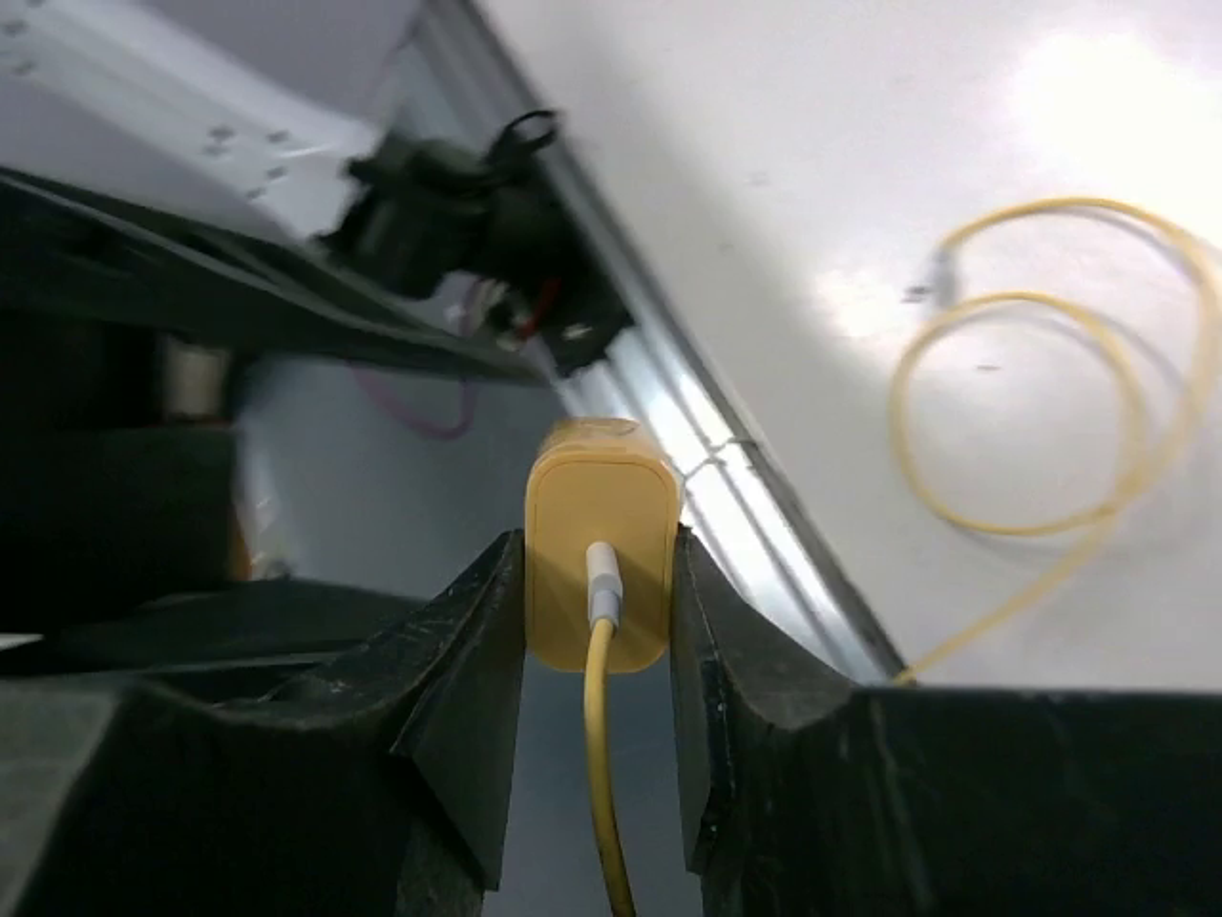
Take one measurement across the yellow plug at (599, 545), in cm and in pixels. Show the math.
Physical size ≈ 2.6 cm
Opposite edges: (527, 545), (673, 545)
Apparent size = 673 - 527 = 146 px
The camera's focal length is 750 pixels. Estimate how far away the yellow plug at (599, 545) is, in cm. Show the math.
Distance = focal length × physical size / apparent size = 750 × 2.6 / 146 = 13.4 cm
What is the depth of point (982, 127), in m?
0.337
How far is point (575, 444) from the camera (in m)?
0.136
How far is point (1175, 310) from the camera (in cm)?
28.7
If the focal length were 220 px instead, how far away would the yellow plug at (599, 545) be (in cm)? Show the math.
Distance = focal length × physical size / apparent size = 220 × 2.6 / 146 = 3.9 cm
